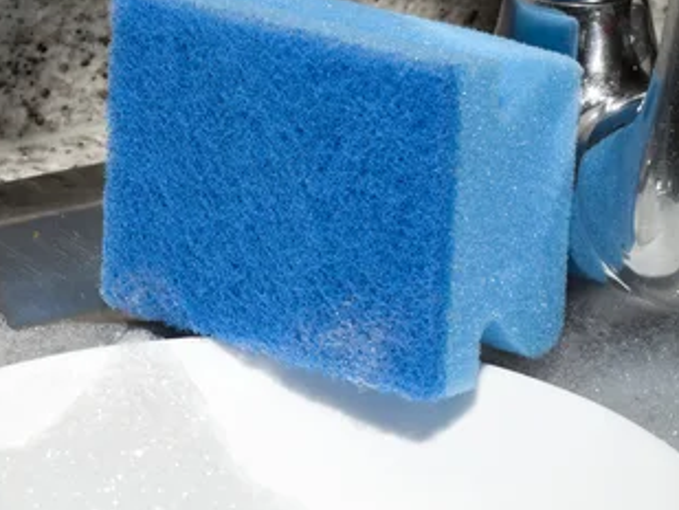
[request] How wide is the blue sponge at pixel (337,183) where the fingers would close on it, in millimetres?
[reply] 76 millimetres
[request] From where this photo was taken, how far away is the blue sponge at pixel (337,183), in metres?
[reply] 0.533 metres
